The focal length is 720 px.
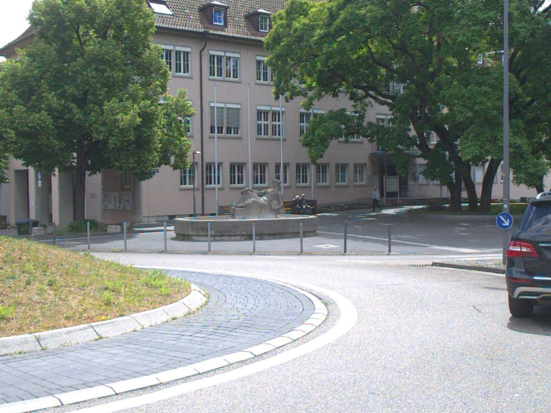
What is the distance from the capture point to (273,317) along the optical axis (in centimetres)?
1022

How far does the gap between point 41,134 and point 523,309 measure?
25.7 m

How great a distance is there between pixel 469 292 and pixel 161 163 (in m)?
26.1

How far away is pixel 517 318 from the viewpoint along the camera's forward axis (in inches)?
404

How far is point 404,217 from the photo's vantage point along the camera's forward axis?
41439 mm

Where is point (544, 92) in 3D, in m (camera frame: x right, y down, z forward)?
(12.88, -5.20, 34.35)

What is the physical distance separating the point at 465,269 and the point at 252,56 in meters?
34.0

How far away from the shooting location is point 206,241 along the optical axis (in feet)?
90.2

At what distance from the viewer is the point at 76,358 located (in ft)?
24.2

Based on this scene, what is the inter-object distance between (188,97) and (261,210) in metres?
16.5

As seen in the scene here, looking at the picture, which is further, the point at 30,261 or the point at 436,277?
the point at 436,277

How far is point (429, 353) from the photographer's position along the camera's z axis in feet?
25.7

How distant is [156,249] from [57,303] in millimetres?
16748

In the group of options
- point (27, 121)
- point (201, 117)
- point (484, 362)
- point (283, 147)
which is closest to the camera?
point (484, 362)

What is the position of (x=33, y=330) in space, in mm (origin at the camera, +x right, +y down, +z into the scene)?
(-2723, 1326, 8184)

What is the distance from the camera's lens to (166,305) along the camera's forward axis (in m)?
10.4

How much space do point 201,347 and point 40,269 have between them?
359 cm

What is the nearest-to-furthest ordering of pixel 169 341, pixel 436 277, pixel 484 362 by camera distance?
pixel 484 362, pixel 169 341, pixel 436 277

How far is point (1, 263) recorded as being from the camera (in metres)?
10.2

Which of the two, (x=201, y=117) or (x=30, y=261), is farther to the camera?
(x=201, y=117)

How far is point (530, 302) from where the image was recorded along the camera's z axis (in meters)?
10.2

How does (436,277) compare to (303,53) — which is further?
(303,53)

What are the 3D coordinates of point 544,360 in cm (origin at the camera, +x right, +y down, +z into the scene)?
(278, 152, 742)
